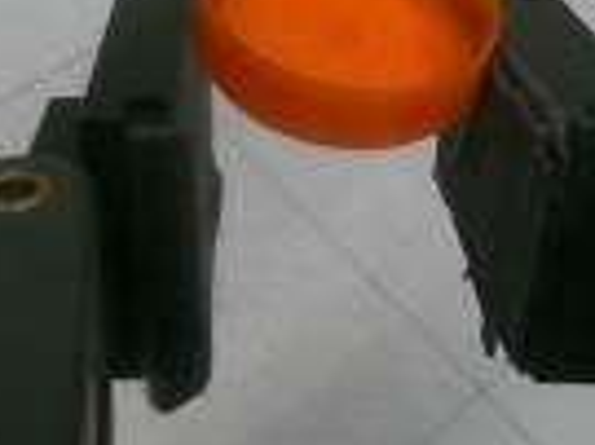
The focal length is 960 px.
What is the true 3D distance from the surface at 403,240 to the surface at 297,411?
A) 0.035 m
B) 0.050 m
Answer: A
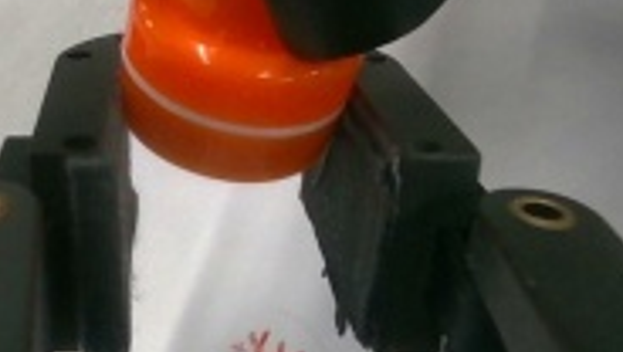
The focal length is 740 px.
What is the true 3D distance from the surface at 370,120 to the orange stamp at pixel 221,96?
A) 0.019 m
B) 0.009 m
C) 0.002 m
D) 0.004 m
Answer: A
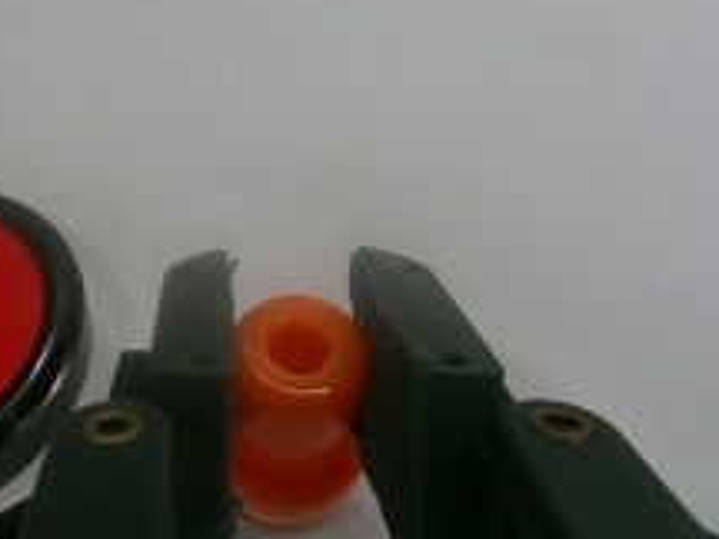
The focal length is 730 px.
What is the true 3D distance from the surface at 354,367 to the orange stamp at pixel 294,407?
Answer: 0.009 m.
